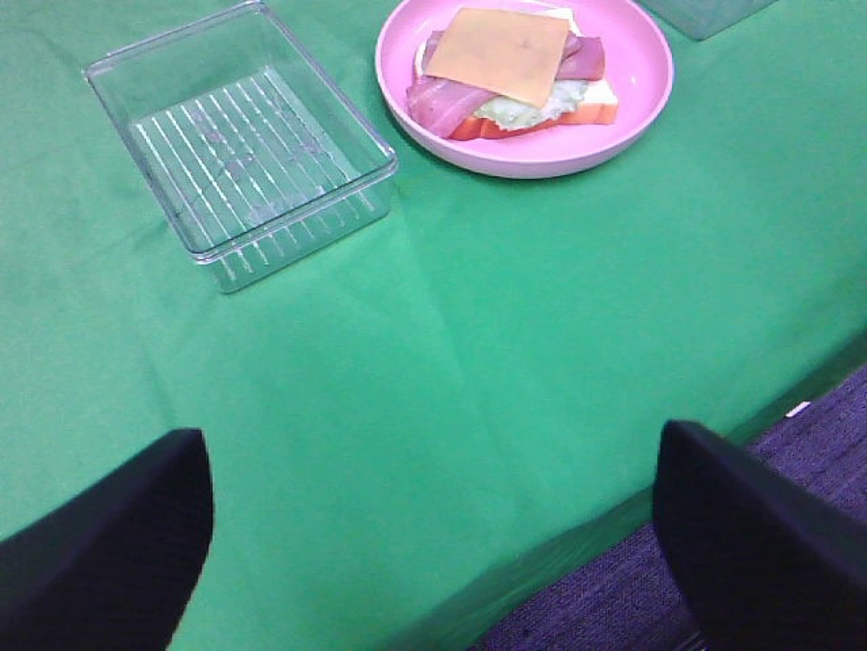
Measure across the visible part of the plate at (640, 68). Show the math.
Real span ≈ 19.9 cm
Edge pixels: (381, 89), (669, 89)
Span in pixels = 669 − 381 = 288 px
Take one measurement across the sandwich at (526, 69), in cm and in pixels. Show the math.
Real span ≈ 13.4 cm
Edge pixels: (413, 77), (604, 65)
Span in pixels = √((604 − 413)² + (77 − 65)²) = 191 px
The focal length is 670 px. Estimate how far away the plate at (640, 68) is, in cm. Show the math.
Depth = focal length × real span / span in pixels = 670 × 19.9 / 288 = 46.3 cm
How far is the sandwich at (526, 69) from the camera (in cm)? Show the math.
Depth = focal length × real span / span in pixels = 670 × 13.4 / 191 = 47.0 cm
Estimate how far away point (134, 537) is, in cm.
9.2
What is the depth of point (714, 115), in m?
0.49
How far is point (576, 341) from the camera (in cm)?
39.3
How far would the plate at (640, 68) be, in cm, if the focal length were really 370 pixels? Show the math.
Depth = focal length × real span / span in pixels = 370 × 19.9 / 288 = 25.6 cm
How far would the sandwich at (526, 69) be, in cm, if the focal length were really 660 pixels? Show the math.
Depth = focal length × real span / span in pixels = 660 × 13.4 / 191 = 46.3 cm
